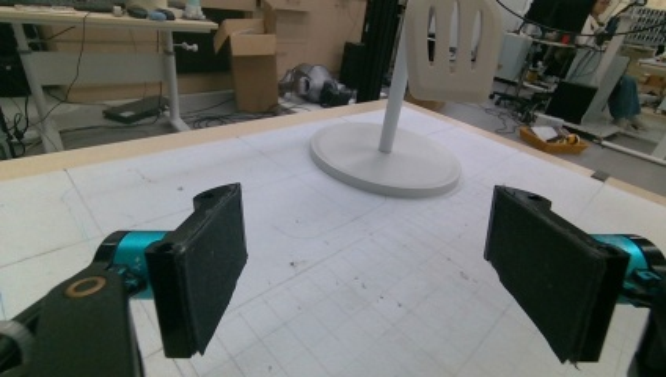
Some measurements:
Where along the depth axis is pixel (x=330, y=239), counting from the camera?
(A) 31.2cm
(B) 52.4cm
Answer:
A
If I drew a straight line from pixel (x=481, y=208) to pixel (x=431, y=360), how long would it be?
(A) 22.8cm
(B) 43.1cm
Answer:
A
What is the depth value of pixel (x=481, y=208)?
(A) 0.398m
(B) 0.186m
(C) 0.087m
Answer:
A
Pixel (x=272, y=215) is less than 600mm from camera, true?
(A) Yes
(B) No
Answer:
A
